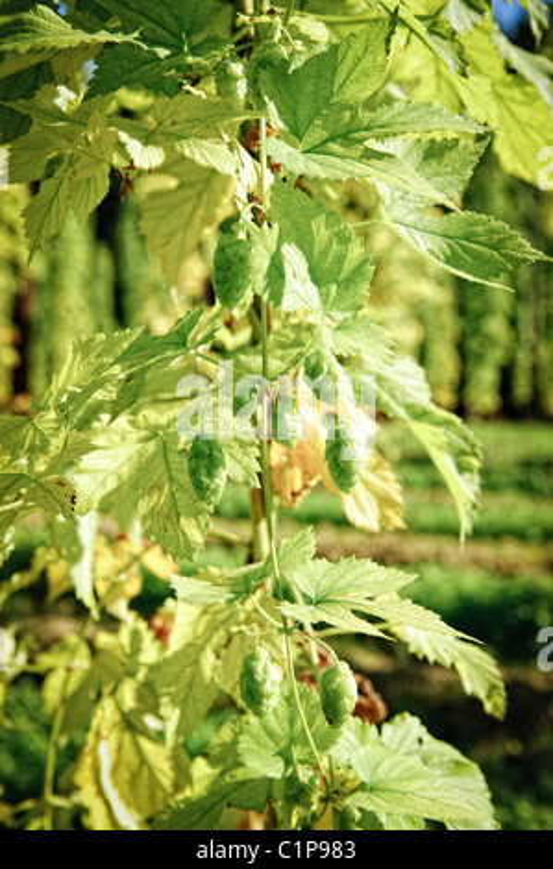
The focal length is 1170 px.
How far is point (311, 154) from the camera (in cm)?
59.0
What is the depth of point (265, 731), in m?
0.673
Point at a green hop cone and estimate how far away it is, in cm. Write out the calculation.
Location: (232, 270)
Opposite edges: (232, 232), (232, 309)
Apparent size = 309 - 232 = 77 px
True size ≈ 4.0 cm
Depth = focal length × true size / apparent size = 1170 × 4.0 / 77 = 60.8 cm
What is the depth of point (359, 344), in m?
0.592
